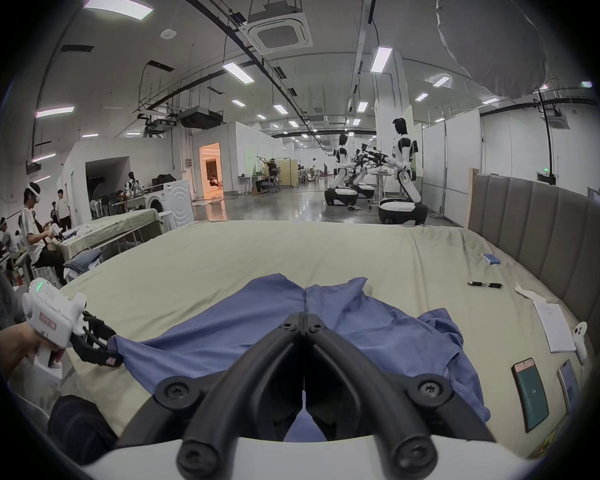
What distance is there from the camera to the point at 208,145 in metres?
6.50

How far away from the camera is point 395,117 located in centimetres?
443.2

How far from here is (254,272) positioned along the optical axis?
544 millimetres

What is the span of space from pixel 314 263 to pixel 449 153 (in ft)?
10.84

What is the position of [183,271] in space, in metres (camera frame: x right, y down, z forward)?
(-0.402, 0.111, 0.549)

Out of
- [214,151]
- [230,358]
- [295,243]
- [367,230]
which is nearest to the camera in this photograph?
[230,358]

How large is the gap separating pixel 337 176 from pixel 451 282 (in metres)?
3.64

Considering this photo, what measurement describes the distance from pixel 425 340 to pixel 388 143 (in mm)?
6114

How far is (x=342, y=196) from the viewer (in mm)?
3681

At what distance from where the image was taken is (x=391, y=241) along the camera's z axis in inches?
28.45

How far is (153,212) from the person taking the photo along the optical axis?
1.65 m

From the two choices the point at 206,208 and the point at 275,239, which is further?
the point at 206,208

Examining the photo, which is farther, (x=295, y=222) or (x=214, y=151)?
(x=214, y=151)

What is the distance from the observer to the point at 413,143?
1.87 meters

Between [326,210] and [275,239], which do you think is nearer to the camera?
[275,239]

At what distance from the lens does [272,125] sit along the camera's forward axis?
723.7cm

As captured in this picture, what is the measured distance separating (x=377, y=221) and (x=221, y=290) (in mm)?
2707

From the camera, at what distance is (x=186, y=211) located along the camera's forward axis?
8.571 feet

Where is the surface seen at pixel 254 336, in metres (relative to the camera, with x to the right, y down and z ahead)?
(-0.085, 0.179, 0.304)

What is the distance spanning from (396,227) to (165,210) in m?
2.81

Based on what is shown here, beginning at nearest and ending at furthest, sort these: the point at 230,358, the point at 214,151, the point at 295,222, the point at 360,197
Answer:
the point at 230,358
the point at 295,222
the point at 360,197
the point at 214,151

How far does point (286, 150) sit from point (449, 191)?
6.53 m

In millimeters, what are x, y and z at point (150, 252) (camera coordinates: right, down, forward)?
(-752, 66, 728)
